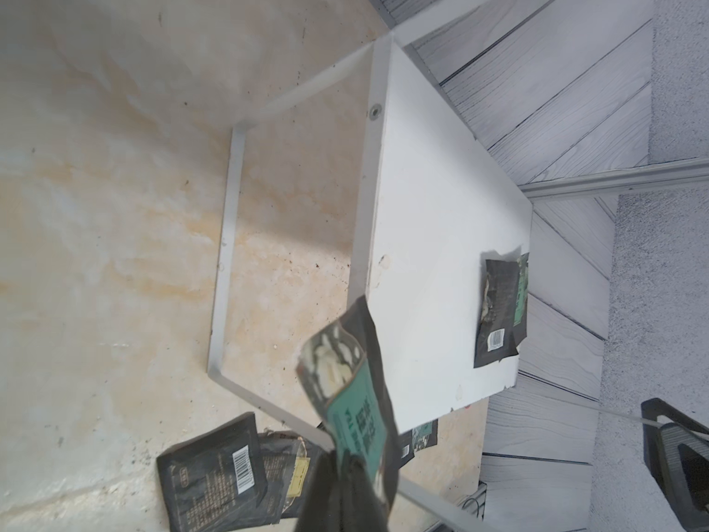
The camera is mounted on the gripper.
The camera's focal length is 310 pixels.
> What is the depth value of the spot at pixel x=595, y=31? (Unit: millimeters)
about 465 millimeters
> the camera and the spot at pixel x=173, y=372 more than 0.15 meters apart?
yes
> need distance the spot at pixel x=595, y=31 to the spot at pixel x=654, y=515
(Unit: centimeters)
about 80.2 centimeters
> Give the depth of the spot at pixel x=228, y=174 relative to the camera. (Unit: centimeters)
about 26.5 centimeters
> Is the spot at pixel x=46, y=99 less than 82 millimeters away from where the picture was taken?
no
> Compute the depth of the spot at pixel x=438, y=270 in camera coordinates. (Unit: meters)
about 0.209 meters
